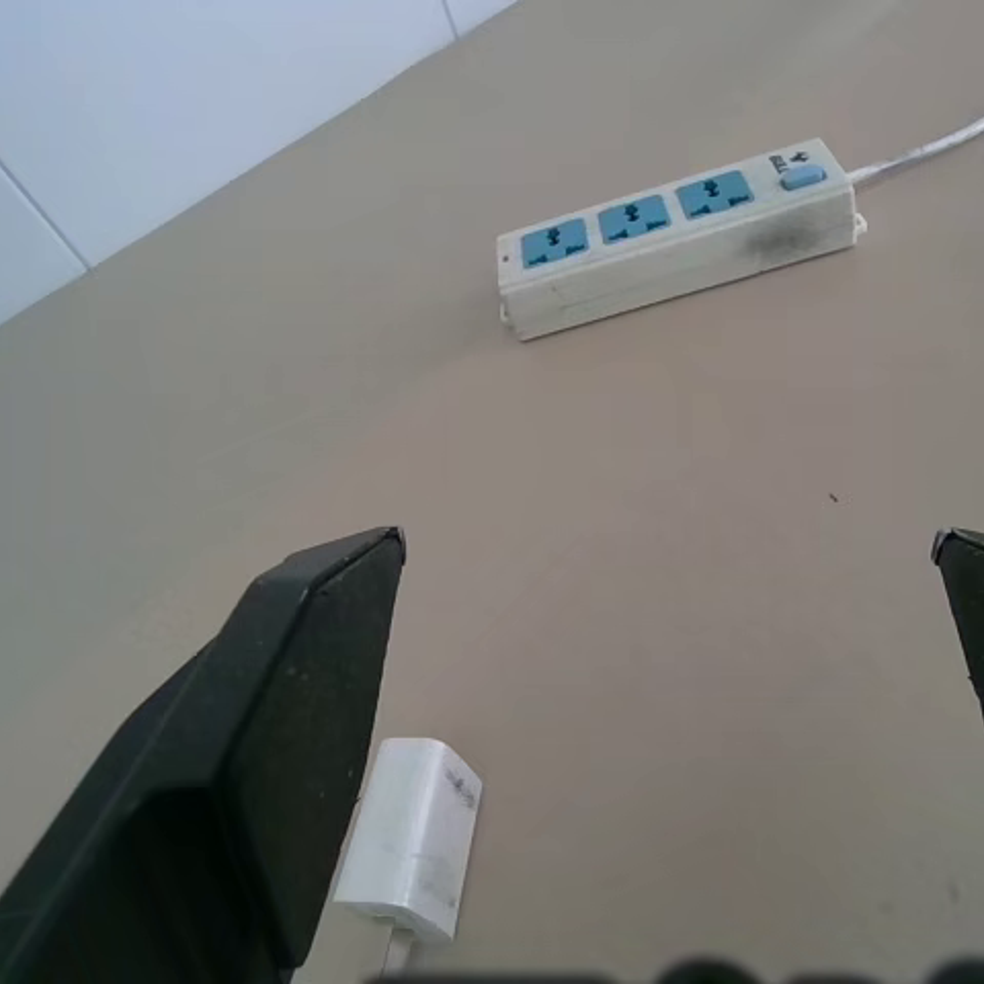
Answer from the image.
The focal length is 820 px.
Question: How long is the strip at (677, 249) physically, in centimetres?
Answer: approx. 17.1 cm

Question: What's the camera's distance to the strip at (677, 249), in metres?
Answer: approx. 0.380 m

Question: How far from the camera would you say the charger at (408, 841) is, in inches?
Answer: approx. 8.4 in

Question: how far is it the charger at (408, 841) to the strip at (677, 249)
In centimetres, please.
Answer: approx. 27.9 cm

